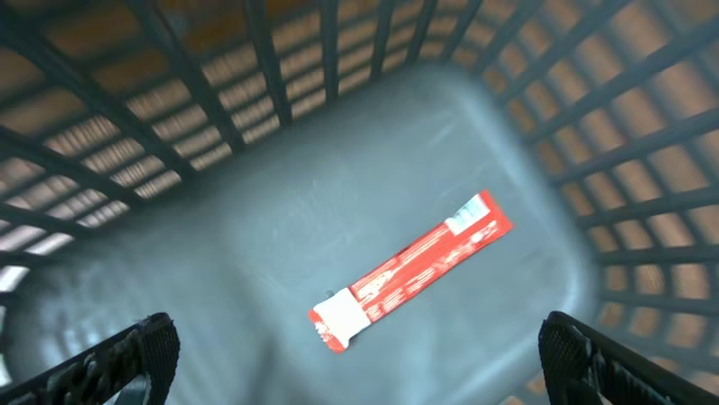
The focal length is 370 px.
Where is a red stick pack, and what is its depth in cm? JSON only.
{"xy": [478, 225], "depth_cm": 26.4}
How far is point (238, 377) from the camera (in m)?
0.24
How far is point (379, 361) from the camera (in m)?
0.25
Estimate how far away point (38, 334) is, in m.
0.23
